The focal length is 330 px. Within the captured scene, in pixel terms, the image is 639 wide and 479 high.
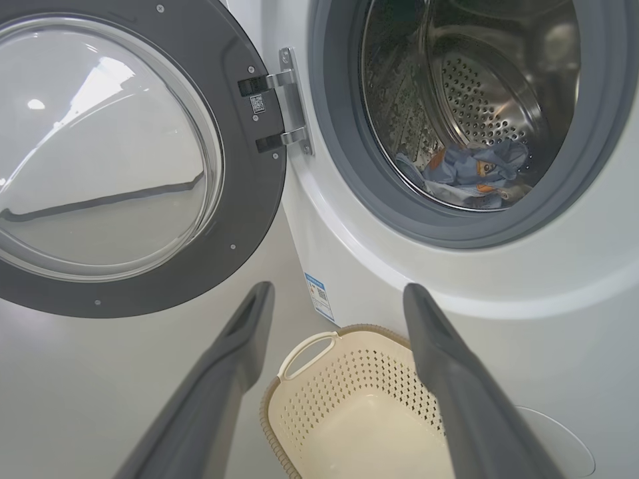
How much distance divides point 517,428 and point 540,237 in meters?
0.295

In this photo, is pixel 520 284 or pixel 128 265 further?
pixel 128 265

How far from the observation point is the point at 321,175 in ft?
1.713

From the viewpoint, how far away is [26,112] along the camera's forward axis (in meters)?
0.351

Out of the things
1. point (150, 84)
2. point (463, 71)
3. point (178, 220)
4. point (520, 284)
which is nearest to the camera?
point (520, 284)

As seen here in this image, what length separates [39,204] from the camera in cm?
38.5

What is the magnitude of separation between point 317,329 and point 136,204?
1.532ft

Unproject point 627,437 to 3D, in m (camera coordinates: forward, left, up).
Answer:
(0.284, -0.302, -0.193)

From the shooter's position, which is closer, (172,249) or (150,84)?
(150,84)

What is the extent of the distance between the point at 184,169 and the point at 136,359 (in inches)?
22.37

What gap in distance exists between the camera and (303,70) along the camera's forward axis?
17.64 inches

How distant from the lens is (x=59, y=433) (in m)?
0.614

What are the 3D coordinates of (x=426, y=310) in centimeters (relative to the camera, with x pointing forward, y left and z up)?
(9.0, -3.0, -2.0)

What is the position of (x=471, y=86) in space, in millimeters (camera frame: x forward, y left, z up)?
(657, -300, 304)

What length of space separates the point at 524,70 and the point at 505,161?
0.685ft

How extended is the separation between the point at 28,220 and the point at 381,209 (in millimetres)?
434

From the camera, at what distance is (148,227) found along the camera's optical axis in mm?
451

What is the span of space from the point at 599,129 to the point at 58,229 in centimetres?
55.8

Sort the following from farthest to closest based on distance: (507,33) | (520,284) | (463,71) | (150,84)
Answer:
(463,71) > (507,33) > (150,84) > (520,284)

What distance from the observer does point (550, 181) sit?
0.266 meters

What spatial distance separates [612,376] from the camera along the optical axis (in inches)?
10.76

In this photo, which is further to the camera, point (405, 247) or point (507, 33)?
point (507, 33)

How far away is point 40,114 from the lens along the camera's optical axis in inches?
13.99
